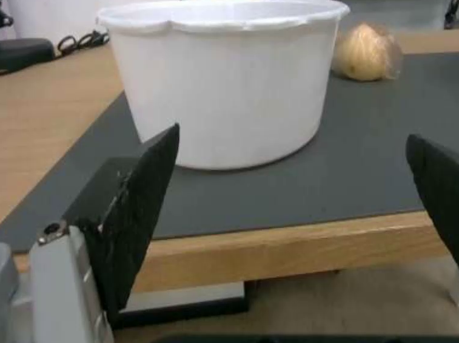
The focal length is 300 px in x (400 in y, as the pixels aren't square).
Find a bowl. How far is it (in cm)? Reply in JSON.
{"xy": [221, 75], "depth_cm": 21.2}
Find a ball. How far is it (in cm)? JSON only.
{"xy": [366, 51], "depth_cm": 42.4}
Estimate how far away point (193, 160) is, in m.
0.244
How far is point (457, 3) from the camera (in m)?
2.032
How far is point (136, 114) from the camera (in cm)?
25.1
